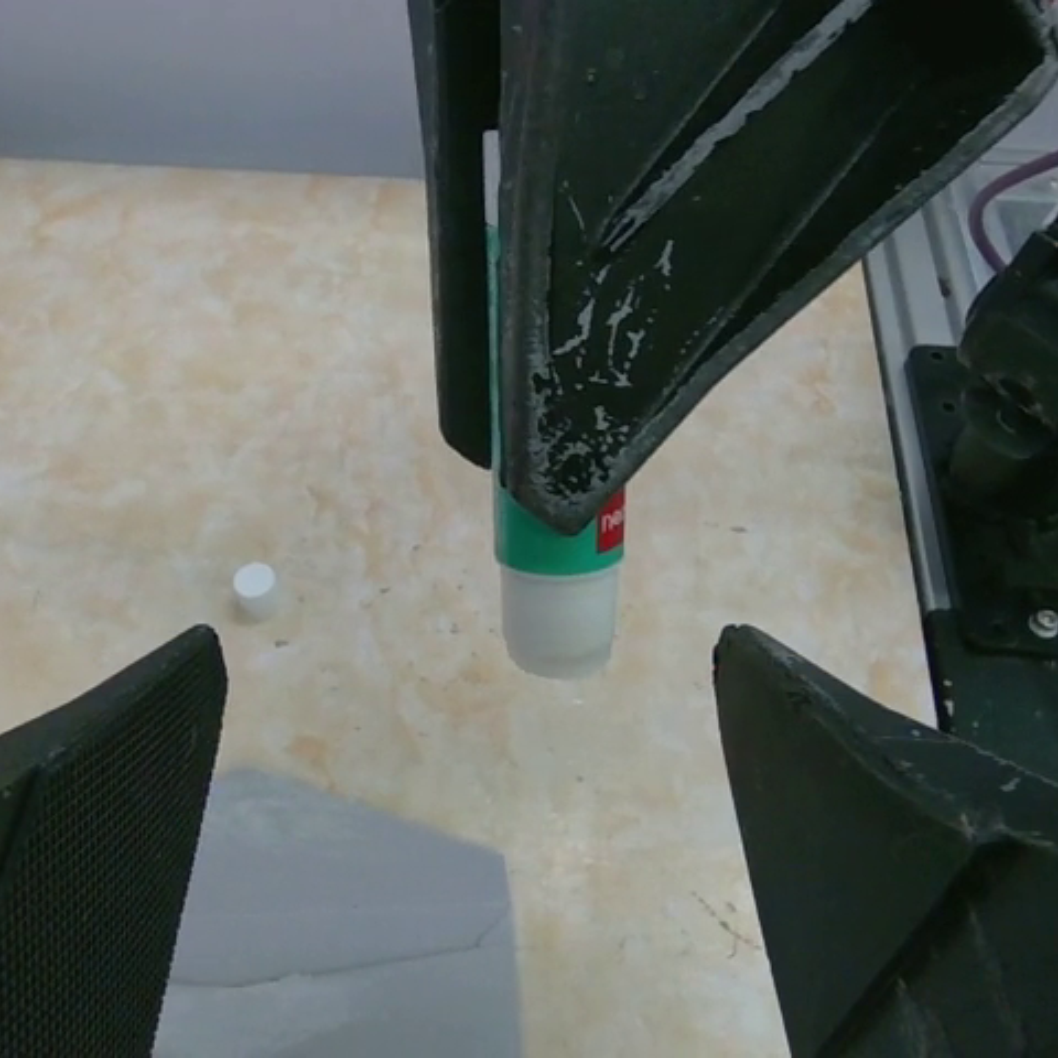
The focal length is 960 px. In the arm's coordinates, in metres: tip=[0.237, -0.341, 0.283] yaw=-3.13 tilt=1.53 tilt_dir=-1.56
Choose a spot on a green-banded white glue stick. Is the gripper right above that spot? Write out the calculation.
Green-banded white glue stick: pixel (554, 567)
Spot straight below the gripper: (517, 1014)
Gap right in the picture ~ 0.013 m
Gap up in the picture ~ 0.002 m
Picture right, in the arm's axes = (cos(yaw), sin(yaw)) = (cos(-3.13), sin(-3.13)) = (-1.000, -0.012)
Picture up, in the arm's axes = (-sin(yaw), cos(yaw)) = (0.012, -1.000)
Move = gap right * picture right + gap up * picture up = 0.013 * (-1.000, -0.012) + 0.002 * (0.012, -1.000) = (-0.013, -0.002) m
Target = tip + move = (0.237, -0.341) + (-0.013, -0.002) = (0.224, -0.343) m
Length of the move = sqrt((-0.013)**2 + (-0.002)**2) = 0.013 m
Lined up (within 0.02 m)? 0.013 < 0.02, so yes
